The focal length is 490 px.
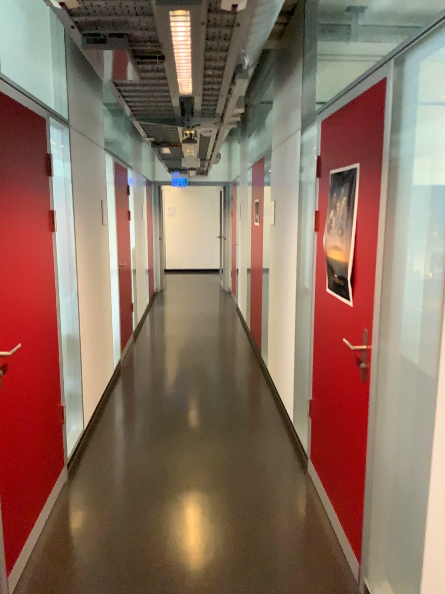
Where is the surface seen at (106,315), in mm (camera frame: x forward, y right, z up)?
(4289, -1011, -220)

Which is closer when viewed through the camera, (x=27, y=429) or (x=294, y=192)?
(x=27, y=429)

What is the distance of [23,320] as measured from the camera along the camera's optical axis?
2.21 metres

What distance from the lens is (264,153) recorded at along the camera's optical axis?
4.83 meters

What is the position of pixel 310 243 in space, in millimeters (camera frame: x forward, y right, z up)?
(3082, 562, 296)

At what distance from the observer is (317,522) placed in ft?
8.34

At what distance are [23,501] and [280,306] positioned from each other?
7.66 feet

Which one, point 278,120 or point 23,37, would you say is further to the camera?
point 278,120

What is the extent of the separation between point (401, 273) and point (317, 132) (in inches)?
60.3

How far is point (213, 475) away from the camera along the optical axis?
300 centimetres

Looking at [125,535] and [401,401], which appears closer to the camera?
[401,401]

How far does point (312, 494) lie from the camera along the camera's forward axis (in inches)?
110

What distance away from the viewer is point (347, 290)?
2189 millimetres

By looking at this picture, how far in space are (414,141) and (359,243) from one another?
0.47m

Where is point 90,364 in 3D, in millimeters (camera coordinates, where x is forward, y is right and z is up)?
(3676, -989, -556)

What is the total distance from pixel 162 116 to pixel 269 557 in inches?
117

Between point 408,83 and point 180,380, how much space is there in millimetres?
3539

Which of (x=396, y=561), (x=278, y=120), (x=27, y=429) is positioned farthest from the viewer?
(x=278, y=120)

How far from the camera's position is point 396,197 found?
186 centimetres

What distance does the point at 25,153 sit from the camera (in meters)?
2.25

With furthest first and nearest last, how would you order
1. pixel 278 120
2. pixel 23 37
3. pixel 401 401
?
pixel 278 120 → pixel 23 37 → pixel 401 401

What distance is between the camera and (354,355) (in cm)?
211

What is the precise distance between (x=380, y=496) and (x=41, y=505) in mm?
1707
